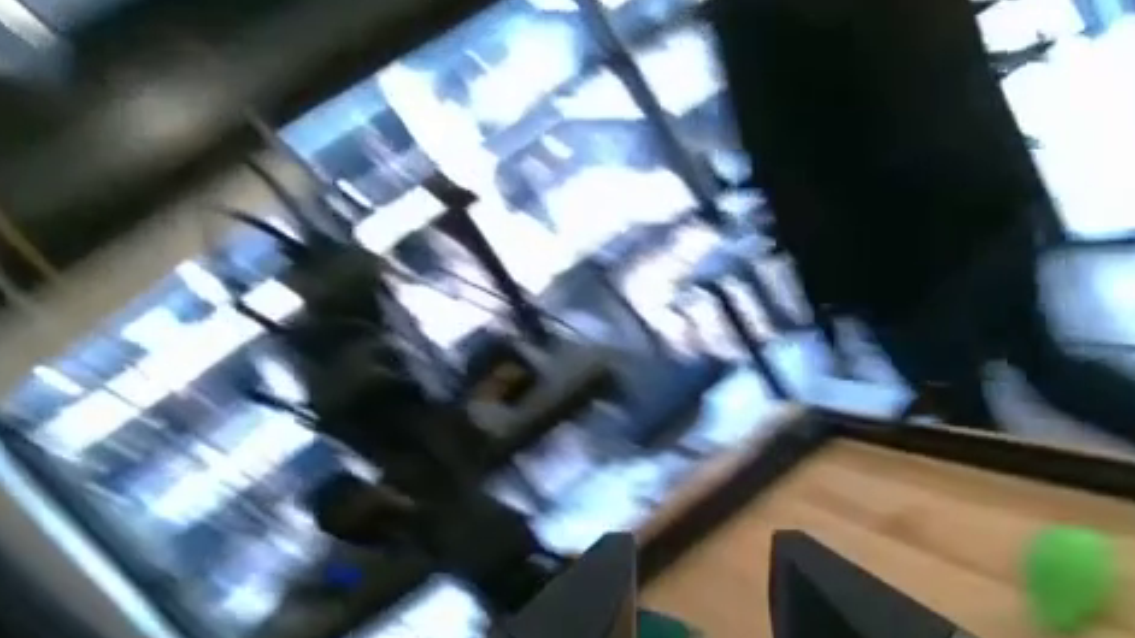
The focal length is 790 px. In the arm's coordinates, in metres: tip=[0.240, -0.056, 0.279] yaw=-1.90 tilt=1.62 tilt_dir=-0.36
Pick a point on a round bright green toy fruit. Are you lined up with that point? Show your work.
Round bright green toy fruit: at (1068, 562)
Where the gripper would land if it went straight down: below the image
Offset right in the image ≈ 0.121 m
Offset up in the image ≈ 0.297 m
Image right, in the arm's axes = (cos(yaw), sin(yaw)) = (cos(-1.90), sin(-1.90)) = (-0.323, -0.946)
Image up, in the arm's axes = (-sin(yaw), cos(yaw)) = (0.946, -0.323)
Move = offset right × image right + offset up × image up = 0.121 × (-0.323, -0.946) + 0.297 × (0.946, -0.323) = (0.242, -0.210) m
Goal = tip + move = (0.240, -0.056) + (0.242, -0.210) = (0.482, -0.266) m
Length of the move = √(0.242² + (-0.210)²) = 0.320 m
Lined up (within 0.02 m)? 0.320 ≥ 0.02, so no
